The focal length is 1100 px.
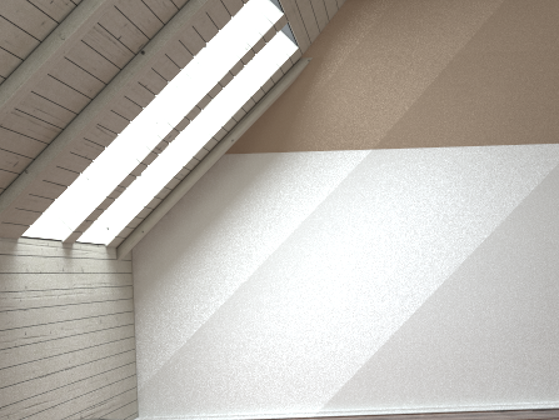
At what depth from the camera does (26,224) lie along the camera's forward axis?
3.82 m

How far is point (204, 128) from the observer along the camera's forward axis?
4.97 m

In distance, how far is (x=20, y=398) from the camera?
150 inches

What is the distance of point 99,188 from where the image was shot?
4.36 metres

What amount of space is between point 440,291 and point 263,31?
168cm

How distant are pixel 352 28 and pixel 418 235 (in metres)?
1.05

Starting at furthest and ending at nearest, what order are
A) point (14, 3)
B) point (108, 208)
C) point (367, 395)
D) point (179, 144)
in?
point (367, 395), point (179, 144), point (108, 208), point (14, 3)

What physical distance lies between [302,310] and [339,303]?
0.19 m

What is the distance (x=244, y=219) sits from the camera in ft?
17.8

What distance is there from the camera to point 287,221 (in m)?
5.40

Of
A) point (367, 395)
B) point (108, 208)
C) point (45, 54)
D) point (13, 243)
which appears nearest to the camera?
point (45, 54)

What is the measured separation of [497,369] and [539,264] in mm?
555

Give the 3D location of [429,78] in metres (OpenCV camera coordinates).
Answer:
(0.70, -0.62, 5.15)

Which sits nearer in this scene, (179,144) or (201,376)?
(179,144)

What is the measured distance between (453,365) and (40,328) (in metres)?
2.11

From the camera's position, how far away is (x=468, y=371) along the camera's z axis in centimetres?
527

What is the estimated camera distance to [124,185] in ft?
14.5

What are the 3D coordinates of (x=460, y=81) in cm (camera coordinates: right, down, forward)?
(85, -60, 515)

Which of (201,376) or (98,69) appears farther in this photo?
(201,376)

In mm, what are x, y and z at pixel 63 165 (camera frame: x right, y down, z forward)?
(-680, -136, 3639)

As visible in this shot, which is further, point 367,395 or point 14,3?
point 367,395

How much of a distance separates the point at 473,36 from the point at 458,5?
0.55ft

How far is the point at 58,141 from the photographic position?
11.1 feet
